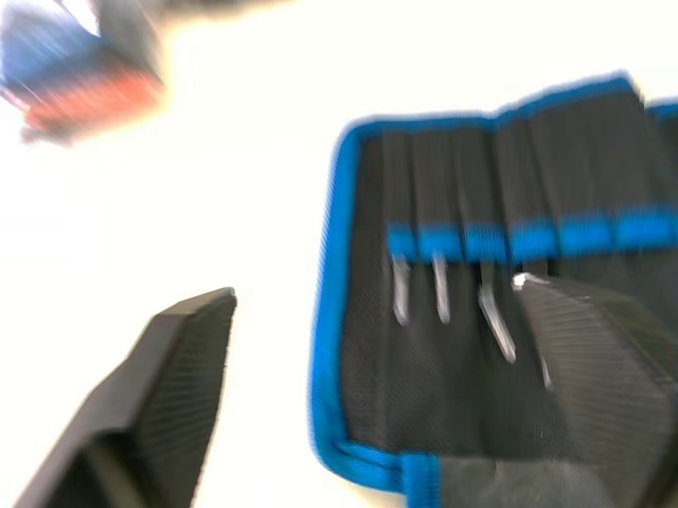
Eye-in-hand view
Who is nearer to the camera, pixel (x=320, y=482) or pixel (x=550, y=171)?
pixel (x=320, y=482)
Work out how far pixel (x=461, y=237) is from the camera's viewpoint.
It's 17.7 cm away.
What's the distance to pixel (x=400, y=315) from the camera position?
Pixel (x=400, y=315) sits about 16.2 cm away.
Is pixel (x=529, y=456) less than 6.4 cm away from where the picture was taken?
no
